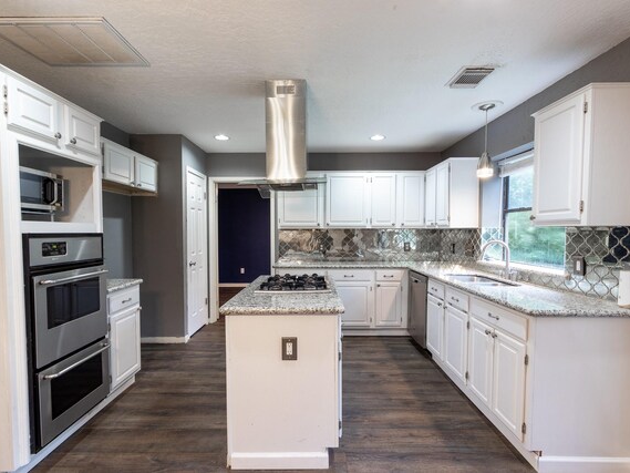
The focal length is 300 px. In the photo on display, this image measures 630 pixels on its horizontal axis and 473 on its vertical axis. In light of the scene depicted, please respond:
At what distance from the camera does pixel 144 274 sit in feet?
11.9

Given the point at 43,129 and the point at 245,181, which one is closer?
the point at 43,129

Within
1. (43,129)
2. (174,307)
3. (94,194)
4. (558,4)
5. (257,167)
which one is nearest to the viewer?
(558,4)

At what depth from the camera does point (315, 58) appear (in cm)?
197

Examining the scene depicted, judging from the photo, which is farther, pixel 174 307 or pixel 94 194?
pixel 174 307

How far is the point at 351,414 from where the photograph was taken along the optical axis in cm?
225

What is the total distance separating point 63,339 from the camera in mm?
1882

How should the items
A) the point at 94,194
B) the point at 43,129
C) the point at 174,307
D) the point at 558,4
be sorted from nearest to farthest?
the point at 558,4
the point at 43,129
the point at 94,194
the point at 174,307

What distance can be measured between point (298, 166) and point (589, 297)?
2.18 metres

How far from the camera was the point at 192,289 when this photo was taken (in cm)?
386

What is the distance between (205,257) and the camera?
433cm

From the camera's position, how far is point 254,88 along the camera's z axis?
2.40 metres

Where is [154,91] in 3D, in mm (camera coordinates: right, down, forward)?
(-1294, -1170, 2469)

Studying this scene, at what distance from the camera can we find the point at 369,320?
3.87 m

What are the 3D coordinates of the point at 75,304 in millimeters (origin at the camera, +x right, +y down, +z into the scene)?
(-1546, 437, 1984)

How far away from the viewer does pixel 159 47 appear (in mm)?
1863

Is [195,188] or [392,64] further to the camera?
[195,188]

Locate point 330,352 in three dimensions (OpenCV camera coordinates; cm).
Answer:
(9, 67, 175)

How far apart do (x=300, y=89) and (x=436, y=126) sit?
5.81ft

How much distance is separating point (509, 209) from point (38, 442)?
4108 millimetres

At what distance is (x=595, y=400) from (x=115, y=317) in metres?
3.23

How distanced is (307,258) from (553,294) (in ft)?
9.55

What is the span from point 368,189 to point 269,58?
98.4 inches
